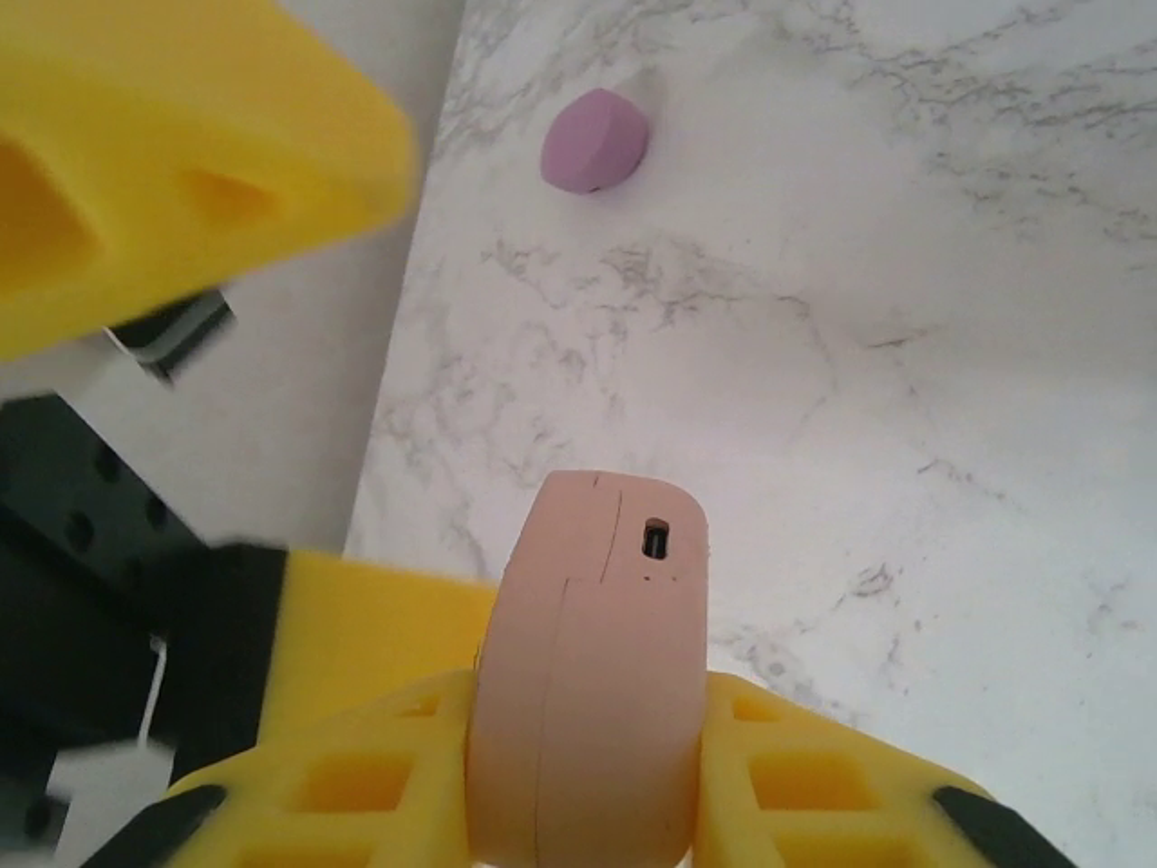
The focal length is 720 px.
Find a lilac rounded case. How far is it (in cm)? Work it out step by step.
Position in the image: (593, 141)
Edge pixels: (571, 193), (620, 96)
Size in the image = sqrt((620 - 571)**2 + (193 - 96)**2) = 109 px
True size ~ 4.8 cm
Depth = focal length * true size / size in the image = 720 * 4.8 / 109 = 31.7 cm
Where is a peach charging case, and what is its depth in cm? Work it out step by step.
Position in the image: (597, 597)
Edge pixels: (477, 667), (706, 671)
Size in the image = sqrt((706 - 477)**2 + (671 - 667)**2) = 229 px
True size ~ 2.5 cm
Depth = focal length * true size / size in the image = 720 * 2.5 / 229 = 7.9 cm
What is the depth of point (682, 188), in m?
0.30
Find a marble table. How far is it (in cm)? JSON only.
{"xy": [868, 290], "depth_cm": 22.1}
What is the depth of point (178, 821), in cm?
5.9
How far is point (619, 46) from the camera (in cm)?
36.3
